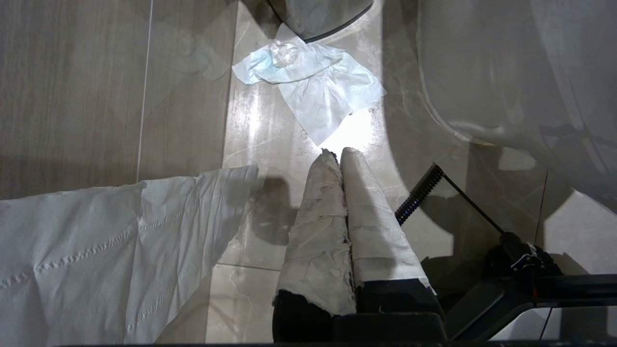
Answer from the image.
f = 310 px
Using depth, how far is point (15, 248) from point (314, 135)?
about 0.526 m
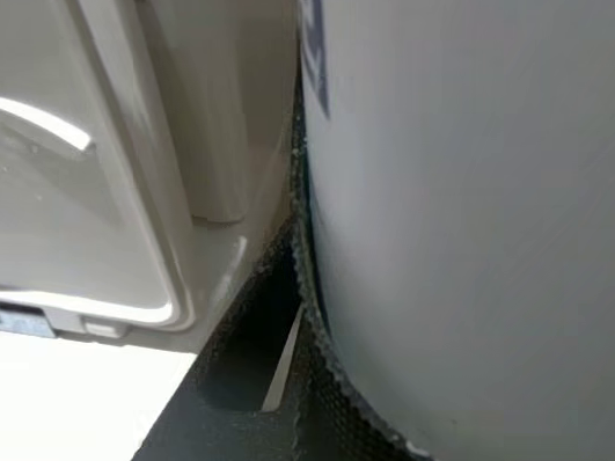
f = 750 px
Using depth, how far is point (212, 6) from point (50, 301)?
about 0.203 m
